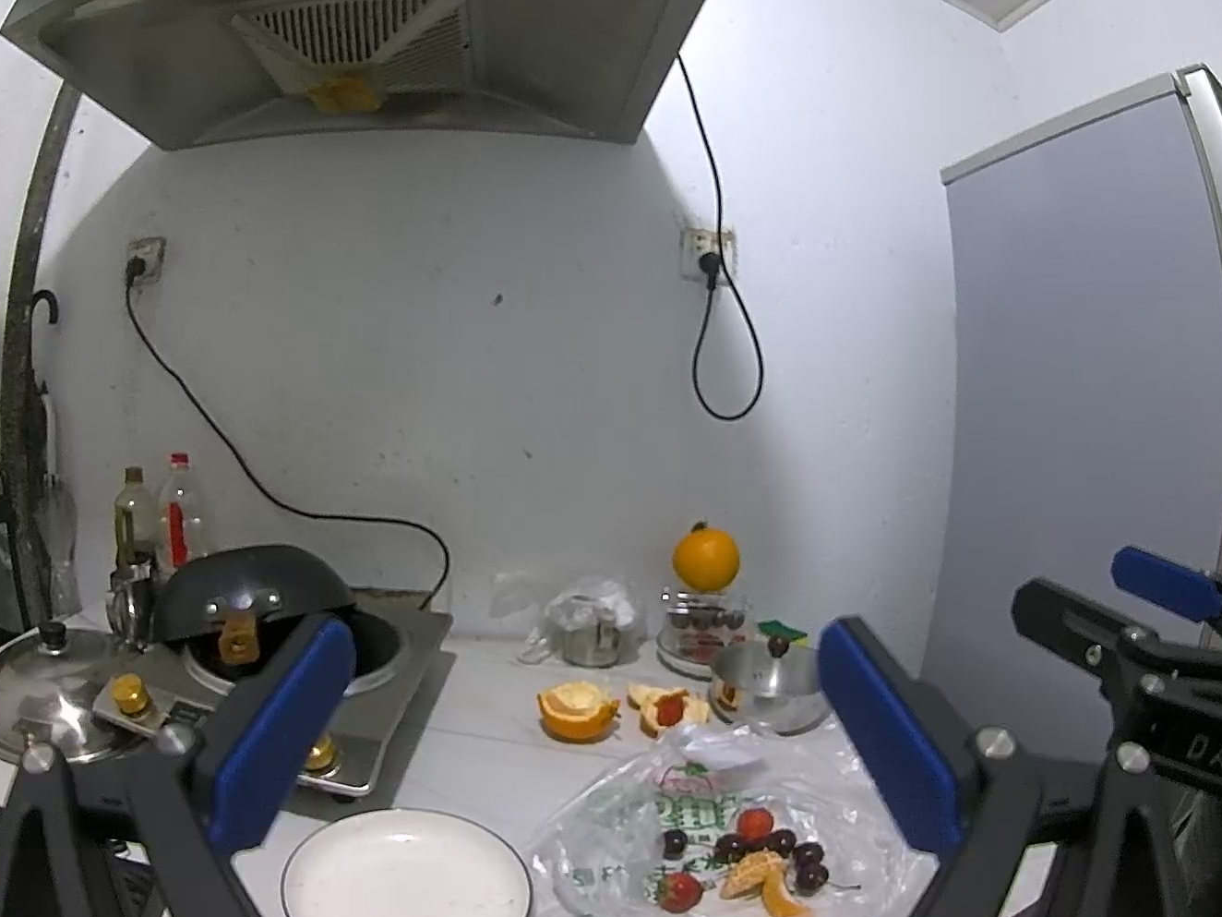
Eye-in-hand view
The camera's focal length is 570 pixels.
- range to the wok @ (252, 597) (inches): 21.9
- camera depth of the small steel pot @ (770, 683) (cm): 60.4
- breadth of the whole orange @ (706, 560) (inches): 3.8
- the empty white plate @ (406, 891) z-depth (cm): 32.3
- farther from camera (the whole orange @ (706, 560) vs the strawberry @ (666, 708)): whole orange
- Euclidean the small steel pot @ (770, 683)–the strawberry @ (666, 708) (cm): 12.6
